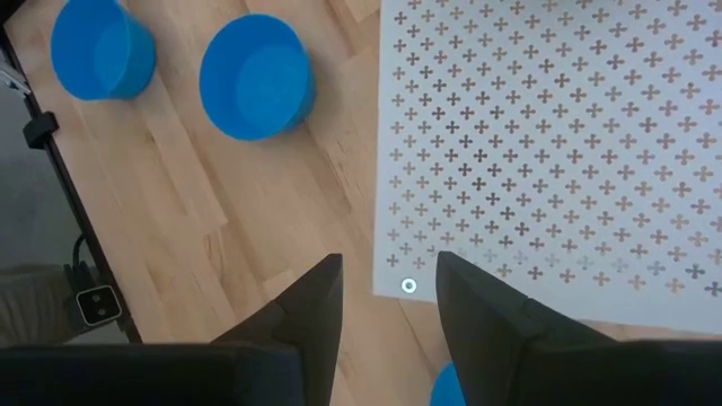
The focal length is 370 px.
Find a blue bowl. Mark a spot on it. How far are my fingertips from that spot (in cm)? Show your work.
Where the fingertips would meet: pixel (392, 267), depth ≈ 10.9 cm
Blue bowl: pixel (256, 73), depth ≈ 38.9 cm
Forward = object depth - fingertip depth = 38.9 - 10.9 = 28.0 cm
Right of the fingertips ≈ -11.9 cm
Down from the fingertips ≈ -16.0 cm
Straight-line distance = √(forward² + right² + down²) = √(28.0² + (-11.9)² + (-16.0)²) = 34.4 cm
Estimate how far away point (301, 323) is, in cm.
6.3
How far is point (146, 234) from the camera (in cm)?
45.3
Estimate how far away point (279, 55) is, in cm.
38.0
